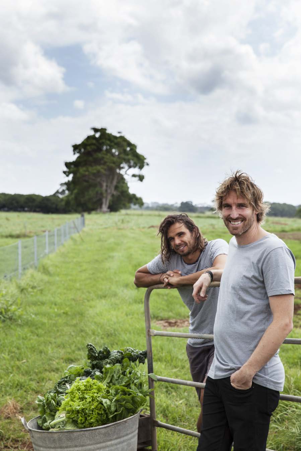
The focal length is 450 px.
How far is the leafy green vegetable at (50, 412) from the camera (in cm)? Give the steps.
Endpoints: (55, 392), (41, 428)
Physical span ≈ 24.3 cm
Span in the image = √((55 - 41)² + (428 - 392)²) = 39 px
Depth = focal length × physical span / span in the image = 450 × 24.3 / 39 = 280.4 cm
